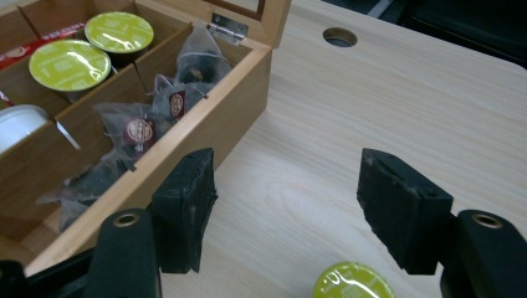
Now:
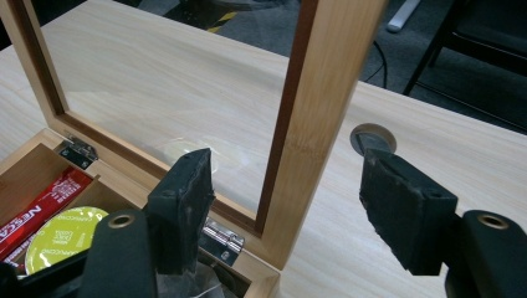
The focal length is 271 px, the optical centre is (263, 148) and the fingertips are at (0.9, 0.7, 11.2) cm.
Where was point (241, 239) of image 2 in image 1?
[245, 28]
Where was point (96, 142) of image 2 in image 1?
out of view
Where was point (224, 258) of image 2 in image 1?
[232, 40]
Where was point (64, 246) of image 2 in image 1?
[113, 27]
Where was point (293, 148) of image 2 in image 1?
out of view
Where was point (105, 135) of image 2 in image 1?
out of view
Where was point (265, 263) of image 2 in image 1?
[262, 44]
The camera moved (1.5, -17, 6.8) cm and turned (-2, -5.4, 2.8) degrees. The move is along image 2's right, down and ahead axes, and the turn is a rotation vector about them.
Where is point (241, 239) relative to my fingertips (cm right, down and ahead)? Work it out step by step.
Match in image 1: (245, 28)
Lens distortion: small
With the camera's turn undone = (245, 28) rotated by (2, 5.4, -2.8) degrees = (264, 17)
Shift in y = 17 - 239 = -222 px
Pixels from centre = 17 - 148 = -131 px
Depth = (focal length × move down - pixels from centre × move ahead) / shift = (271 × (-17) - (-131) × 6.8) / (-222) = (-4607 - (-890.8)) / (-222) = -3716.2 / (-222) = 16.7 cm
Right of the camera = (x - centre x) × depth / focal length = (241 - 263) × 16.7 / 271 = -1.4 cm
Down from the camera = (y - centre y) × depth / focal length = (239 - 148) × 16.7 / 271 = 5.6 cm
Offset = (right, down, depth) - fingertips = (-1.4, 5.6, 16.7) - (0.9, 0.7, 11.2) = (-2.3, 4.9, 5.5) cm
Between the fingers? no
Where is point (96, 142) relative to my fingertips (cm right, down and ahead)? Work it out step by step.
Match in image 1: out of view, so can't triangulate
Depth by eye ≈ 20.1 cm
Right of the camera = (x - centre x) × depth / focal length = (96 - 263) × 20.1 / 271 = -12.4 cm
Down from the camera = (y - centre y) × depth / focal length = (142 - 148) × 20.1 / 271 = -0.4 cm
Offset = (right, down, depth) - fingertips = (-12.4, -0.4, 20.1) - (0.9, 0.7, 11.2) = (-13.3, -1.1, 8.9) cm
Between the fingers? no
